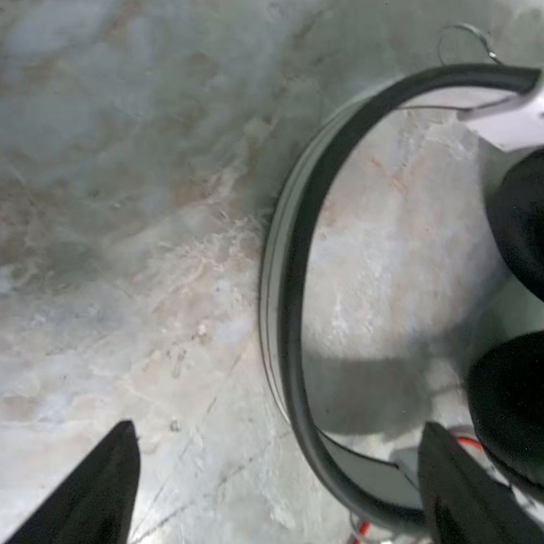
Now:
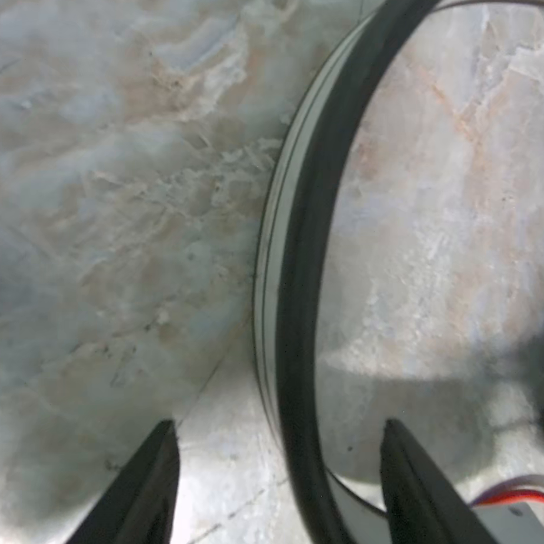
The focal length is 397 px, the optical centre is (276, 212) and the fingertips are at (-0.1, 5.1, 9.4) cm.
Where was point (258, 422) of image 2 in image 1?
[265, 396]
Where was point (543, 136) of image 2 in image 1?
[453, 182]
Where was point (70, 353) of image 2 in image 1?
[147, 357]
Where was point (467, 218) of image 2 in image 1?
[402, 245]
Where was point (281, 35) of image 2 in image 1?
[269, 140]
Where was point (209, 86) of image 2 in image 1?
[224, 179]
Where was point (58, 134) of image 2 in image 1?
[136, 221]
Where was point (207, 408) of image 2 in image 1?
[231, 388]
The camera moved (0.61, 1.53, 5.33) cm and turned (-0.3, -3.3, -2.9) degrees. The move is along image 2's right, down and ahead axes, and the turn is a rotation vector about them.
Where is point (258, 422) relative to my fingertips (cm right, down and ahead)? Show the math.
Match in image 1: (265, 396)
Lens distortion: small, but non-square pixels can throw off triangulation
Depth ≈ 10.6 cm
Right of the camera ≈ -0.5 cm
Down from the camera ≈ 5.2 cm
Offset = (right, down, depth) - fingertips = (-0.5, 5.2, 10.6) - (-0.1, 5.1, 9.4) = (-0.4, 0.1, 1.2) cm
If I closed now, would that point be between the fingertips? maybe
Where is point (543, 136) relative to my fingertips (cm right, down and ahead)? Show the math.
Match in image 1: (453, 182)
Lens distortion: small
Without the rotation = (453, 182) rotated by (0.3, 3.3, 2.9) degrees = (483, 189)
Parallax in x = 483 - 543 = -60 px
Pixels from centre = 483 - 276 = 207 px
Depth = (focal length × move right - pixels from centre × move ahead) / parallax = (397 × 0.61 - 207 × 5.33) / (-60) = (242.17 - 1103.31) / (-60) = -861.14 / (-60) = 14.4 cm
Right of the camera = (x - centre x) × depth / focal length = (543 - 276) × 14.4 / 397 = 9.7 cm
Down from the camera = (y - centre y) × depth / focal length = (136 - 212) × 14.4 / 397 = -2.8 cm
Offset = (right, down, depth) - fingertips = (9.7, -2.8, 14.4) - (-0.1, 5.1, 9.4) = (9.8, -7.9, 5.0) cm
If I closed now, would that point be between the fingertips? no
